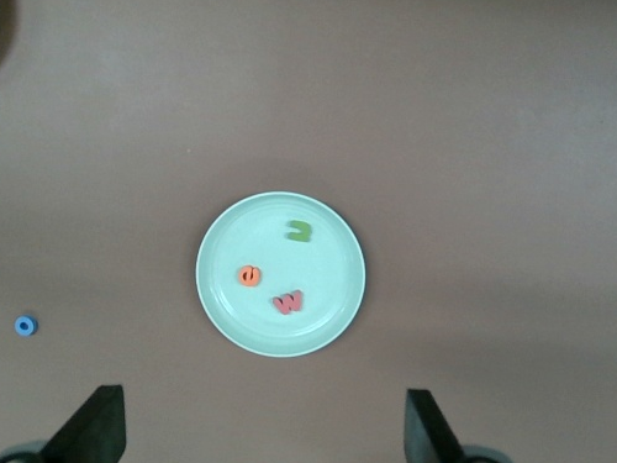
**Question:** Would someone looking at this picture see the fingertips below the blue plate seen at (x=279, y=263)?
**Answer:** Yes.

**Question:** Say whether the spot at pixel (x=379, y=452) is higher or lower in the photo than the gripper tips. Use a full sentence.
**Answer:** In the photo, the spot at pixel (x=379, y=452) appears lower than the gripper tips.

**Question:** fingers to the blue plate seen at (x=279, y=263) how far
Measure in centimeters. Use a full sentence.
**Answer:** The gap between the jaw tips and the blue plate seen at (x=279, y=263) is about 41 cm.

